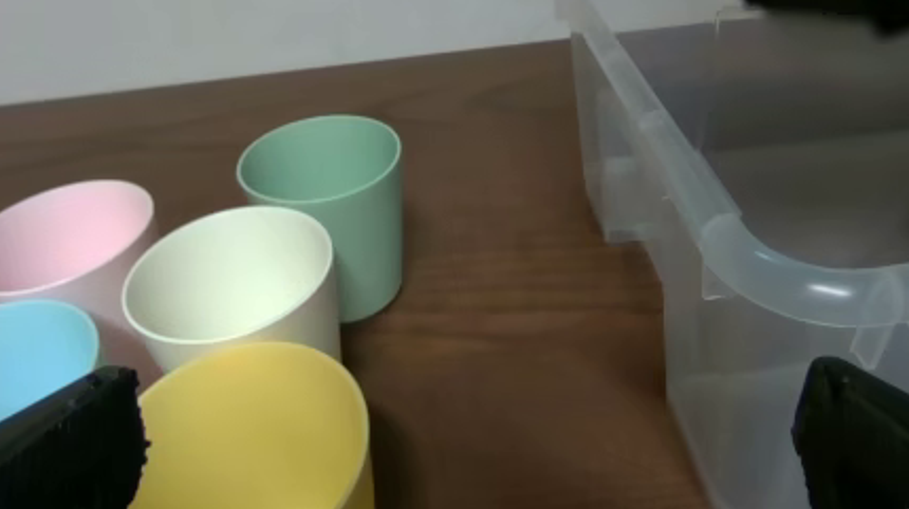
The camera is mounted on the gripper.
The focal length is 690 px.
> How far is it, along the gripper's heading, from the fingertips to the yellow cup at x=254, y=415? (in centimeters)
9.5 cm
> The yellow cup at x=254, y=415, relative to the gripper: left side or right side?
Left
